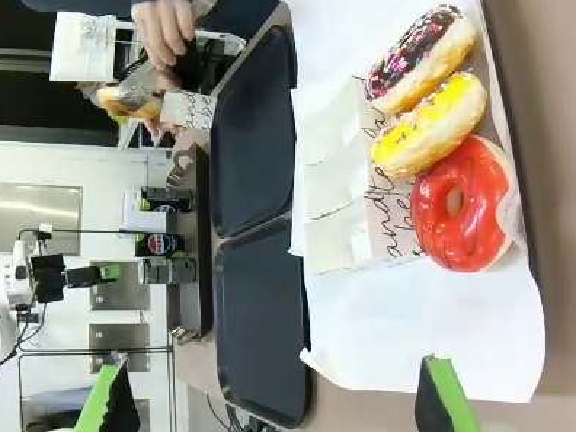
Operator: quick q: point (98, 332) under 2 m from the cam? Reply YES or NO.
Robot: NO.
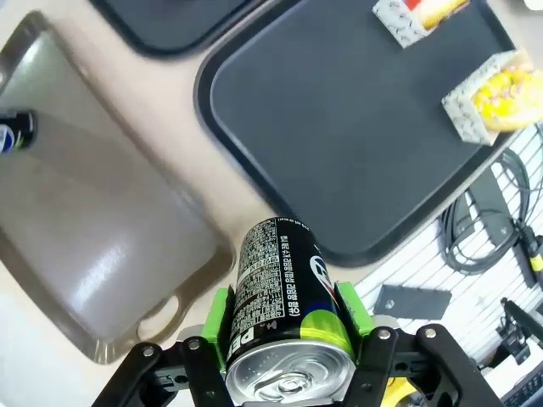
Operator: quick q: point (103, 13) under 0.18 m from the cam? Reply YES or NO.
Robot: NO.
